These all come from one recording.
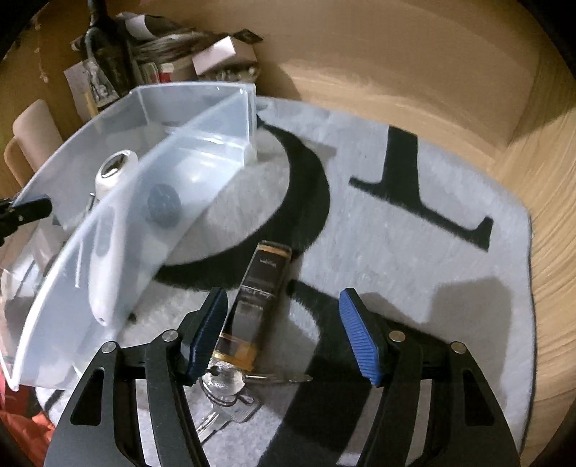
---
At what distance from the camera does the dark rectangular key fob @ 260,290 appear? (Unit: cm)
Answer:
12.6
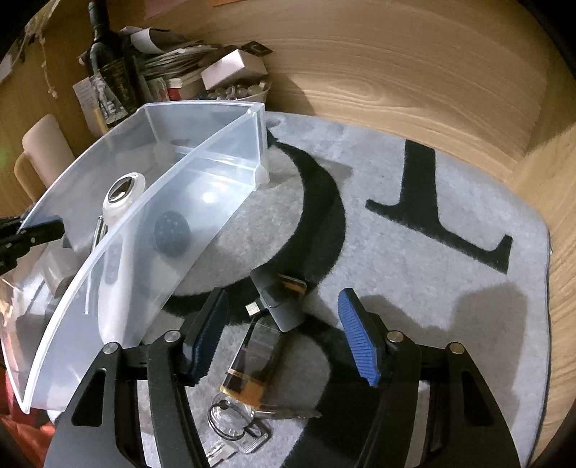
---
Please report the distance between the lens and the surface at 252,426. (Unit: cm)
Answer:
9.0
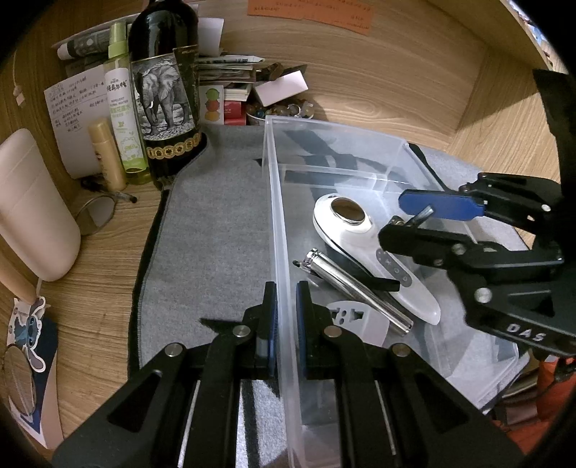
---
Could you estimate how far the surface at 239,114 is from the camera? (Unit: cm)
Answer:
25.6
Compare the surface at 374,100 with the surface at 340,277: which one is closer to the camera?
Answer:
surface at 340,277
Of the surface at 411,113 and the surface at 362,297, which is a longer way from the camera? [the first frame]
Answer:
surface at 411,113
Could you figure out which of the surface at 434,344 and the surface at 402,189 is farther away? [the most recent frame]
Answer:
surface at 402,189
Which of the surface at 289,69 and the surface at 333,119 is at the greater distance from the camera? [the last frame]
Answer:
surface at 333,119
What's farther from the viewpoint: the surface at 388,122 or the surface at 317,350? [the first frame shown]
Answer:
surface at 388,122
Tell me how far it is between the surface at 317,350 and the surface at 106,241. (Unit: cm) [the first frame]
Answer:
12.8
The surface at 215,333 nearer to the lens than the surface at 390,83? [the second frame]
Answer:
yes
